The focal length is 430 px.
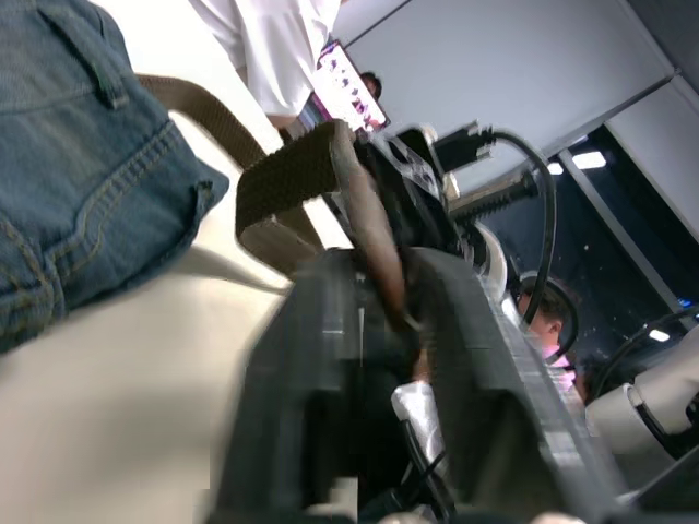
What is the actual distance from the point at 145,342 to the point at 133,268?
35 millimetres

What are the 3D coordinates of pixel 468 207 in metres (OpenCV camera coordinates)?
(0.060, -0.027, 0.216)

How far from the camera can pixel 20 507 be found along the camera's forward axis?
110 mm

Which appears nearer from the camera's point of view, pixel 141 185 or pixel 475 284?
pixel 475 284

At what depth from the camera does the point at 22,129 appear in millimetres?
169

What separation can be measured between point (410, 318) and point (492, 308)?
0.079 ft

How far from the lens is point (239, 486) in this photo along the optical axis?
56 mm

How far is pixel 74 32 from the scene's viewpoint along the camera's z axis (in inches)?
9.02

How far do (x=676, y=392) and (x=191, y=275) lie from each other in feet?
1.045

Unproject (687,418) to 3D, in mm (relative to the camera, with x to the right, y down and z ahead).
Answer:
(219, 101, 273)

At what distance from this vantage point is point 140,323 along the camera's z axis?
0.182m

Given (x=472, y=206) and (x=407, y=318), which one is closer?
(x=407, y=318)

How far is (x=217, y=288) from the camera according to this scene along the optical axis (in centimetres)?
24.7

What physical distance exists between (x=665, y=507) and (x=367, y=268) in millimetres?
243

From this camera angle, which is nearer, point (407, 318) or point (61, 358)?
point (407, 318)

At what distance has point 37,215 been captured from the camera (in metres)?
0.150

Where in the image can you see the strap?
(360, 207)

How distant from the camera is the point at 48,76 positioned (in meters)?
0.200
